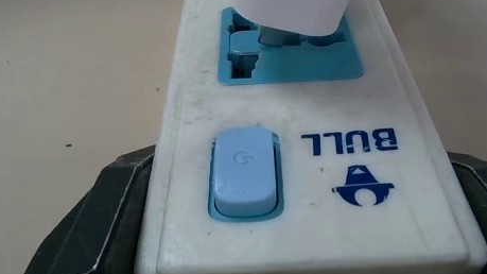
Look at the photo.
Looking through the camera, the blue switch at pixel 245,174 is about 7 centimeters away.
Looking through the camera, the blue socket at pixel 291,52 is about 9 centimeters away.
